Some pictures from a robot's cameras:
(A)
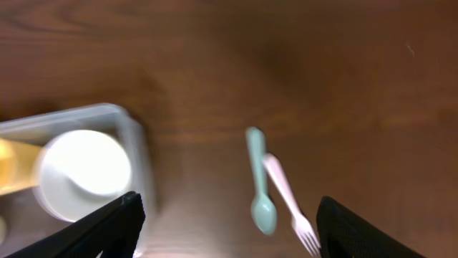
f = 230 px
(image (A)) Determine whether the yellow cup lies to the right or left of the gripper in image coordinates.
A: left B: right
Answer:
A: left
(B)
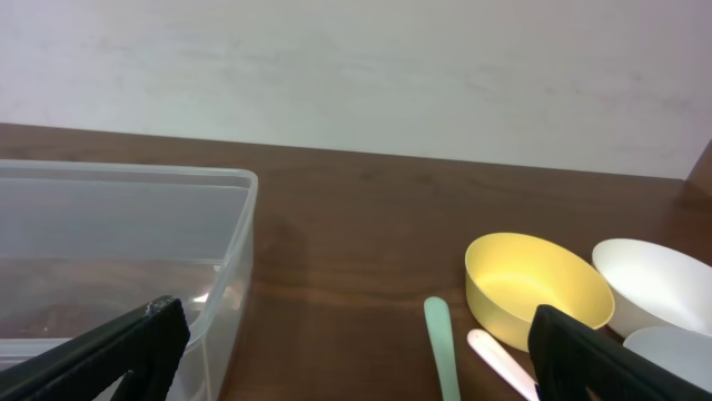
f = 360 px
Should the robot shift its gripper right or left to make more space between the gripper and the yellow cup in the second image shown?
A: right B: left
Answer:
B: left
